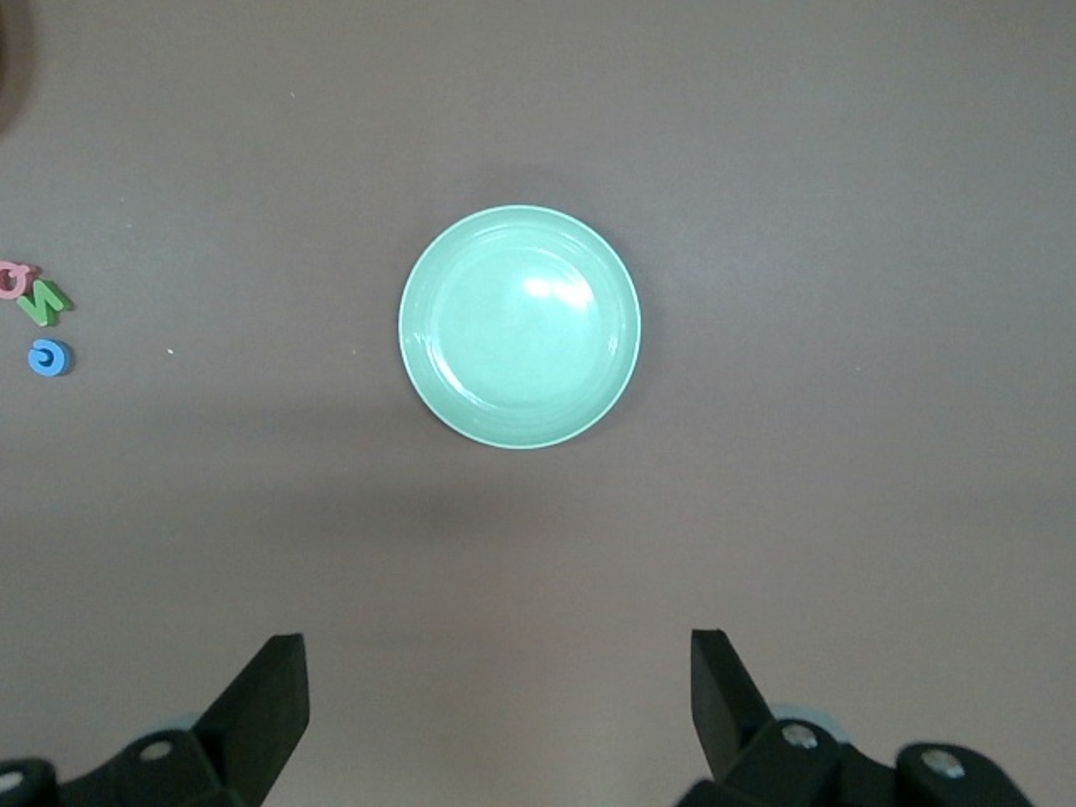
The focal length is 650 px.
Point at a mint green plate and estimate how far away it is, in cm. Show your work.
Position in the image: (522, 303)
Endpoints: (519, 205), (519, 448)
Apparent size = 448 - 205 = 243 px
Real size: about 20.0 cm
Distance = focal length * real size / apparent size = 650 * 20.0 / 243 = 53.5 cm
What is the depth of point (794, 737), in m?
0.102
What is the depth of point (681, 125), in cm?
53.4
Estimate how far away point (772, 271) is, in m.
0.547
